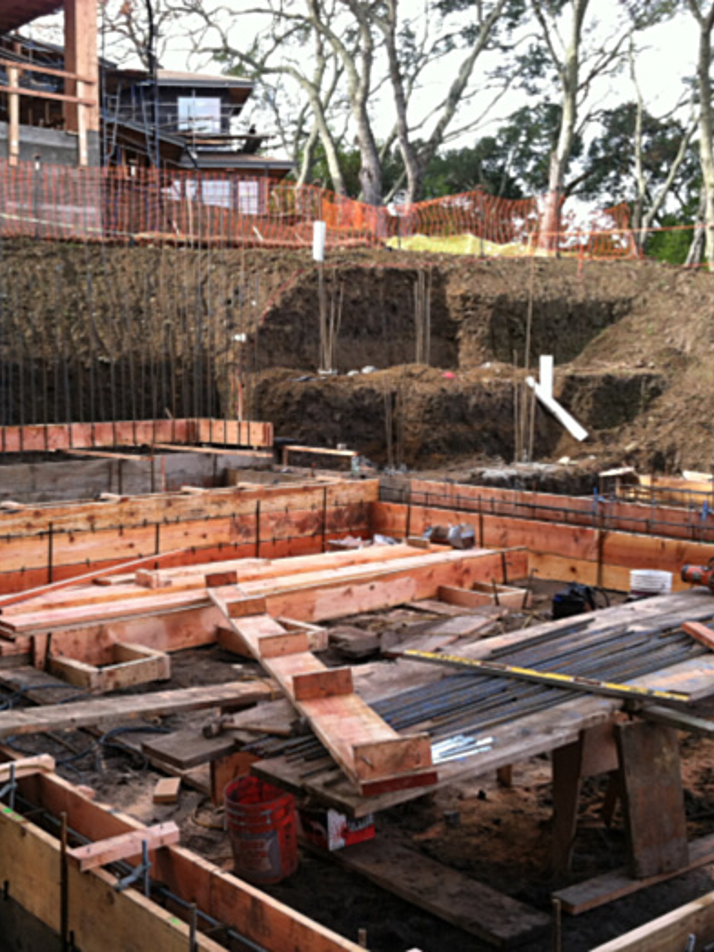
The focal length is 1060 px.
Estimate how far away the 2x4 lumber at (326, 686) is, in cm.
419.3
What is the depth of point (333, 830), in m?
4.836
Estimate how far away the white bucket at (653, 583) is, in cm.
775.8
